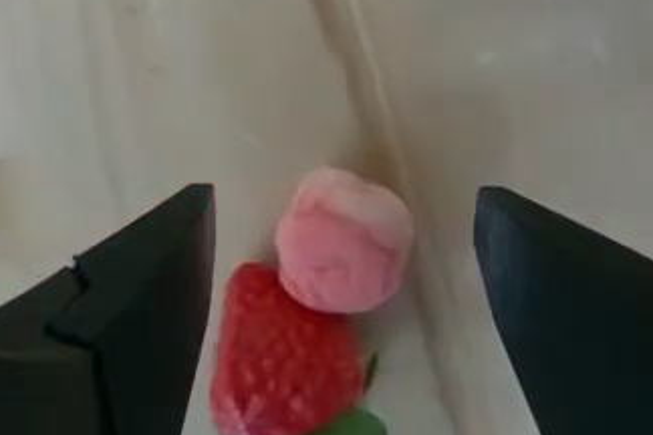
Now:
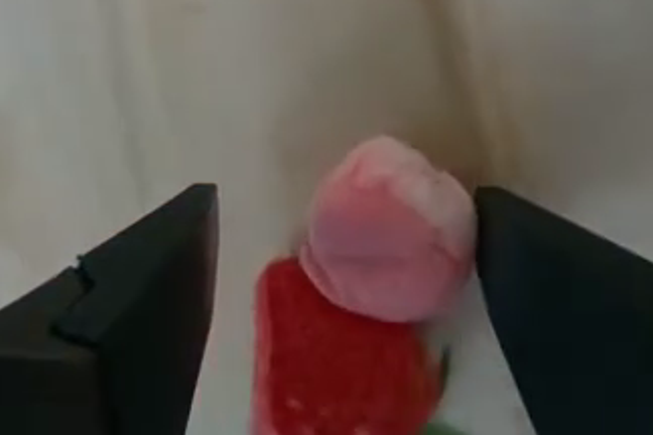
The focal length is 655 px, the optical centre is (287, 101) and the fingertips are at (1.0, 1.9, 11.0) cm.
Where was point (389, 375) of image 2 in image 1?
[327, 356]
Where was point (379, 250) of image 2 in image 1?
[337, 255]
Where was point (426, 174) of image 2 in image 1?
[370, 194]
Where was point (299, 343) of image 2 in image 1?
[257, 329]
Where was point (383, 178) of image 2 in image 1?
[337, 198]
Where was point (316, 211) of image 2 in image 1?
[284, 224]
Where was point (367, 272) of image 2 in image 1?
[327, 273]
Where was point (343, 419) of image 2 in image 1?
[290, 388]
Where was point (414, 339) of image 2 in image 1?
[346, 324]
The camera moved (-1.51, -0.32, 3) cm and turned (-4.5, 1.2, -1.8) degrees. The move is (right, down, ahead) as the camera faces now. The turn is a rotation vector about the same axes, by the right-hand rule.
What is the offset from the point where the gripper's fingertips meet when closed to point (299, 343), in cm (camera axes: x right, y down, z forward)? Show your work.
Same point in image 1: (257, 329)
Lens distortion: small
With the camera's turn undone = (257, 329) rotated by (4.5, -1.2, 1.8) degrees = (238, 272)
Parallax in y = 272 - 343 = -71 px
Pixels from centre = 272 - 101 = 171 px
Depth = (focal length * move down - pixels from centre * move ahead) / parallax = (655 * (-0.32) - 171 * 3) / (-71) = (-209.6 - 513) / (-71) = -722.6 / (-71) = 10.2 cm
Right of the camera = (x - centre x) * depth / focal length = (299 - 287) * 10.2 / 655 = 0.2 cm
Down from the camera = (y - centre y) * depth / focal length = (343 - 101) * 10.2 / 655 = 3.8 cm
From the fingertips = (right, down, depth) - fingertips = (0.2, 3.8, 10.2) - (1.0, 1.9, 11.0) = (-0.8, 1.9, -0.8) cm
Would the fingertips close on that exact spot? maybe
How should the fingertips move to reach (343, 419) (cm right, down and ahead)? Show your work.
Same point in image 1: (290, 388)
Lens distortion: small
With the camera's turn undone = (290, 388) rotated by (4.5, -1.2, 1.8) degrees = (268, 328)
Parallax in y = 328 - 419 = -91 px
Pixels from centre = 328 - 101 = 227 px
Depth = (focal length * move down - pixels from centre * move ahead) / parallax = (655 * (-0.32) - 227 * 3) / (-91) = (-209.6 - 681) / (-91) = -890.6 / (-91) = 9.8 cm
Right of the camera = (x - centre x) * depth / focal length = (343 - 287) * 9.8 / 655 = 0.8 cm
Down from the camera = (y - centre y) * depth / focal length = (419 - 101) * 9.8 / 655 = 4.8 cm
From the fingertips = (right, down, depth) - fingertips = (0.8, 4.8, 9.8) - (1.0, 1.9, 11.0) = (-0.2, 2.9, -1.2) cm
Would the fingertips close on that exact spot? no
